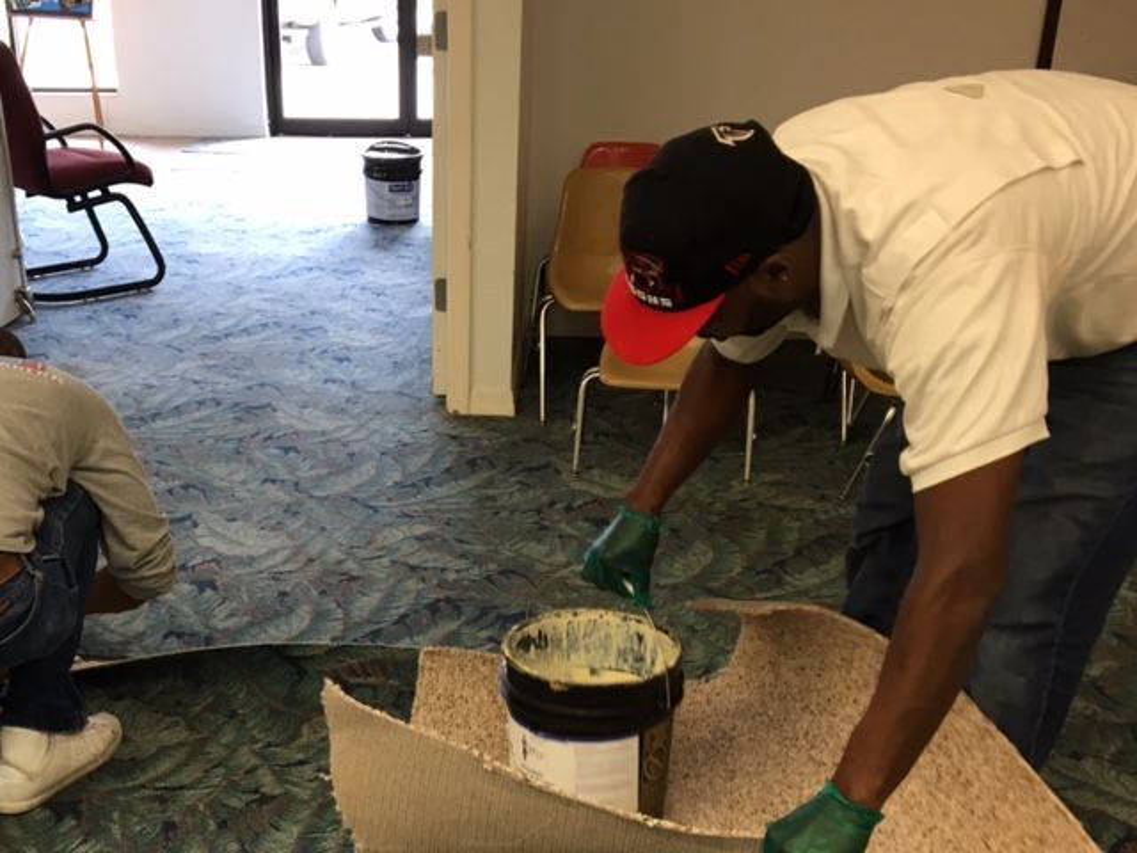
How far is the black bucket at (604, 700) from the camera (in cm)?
132.6
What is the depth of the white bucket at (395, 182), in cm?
548.8
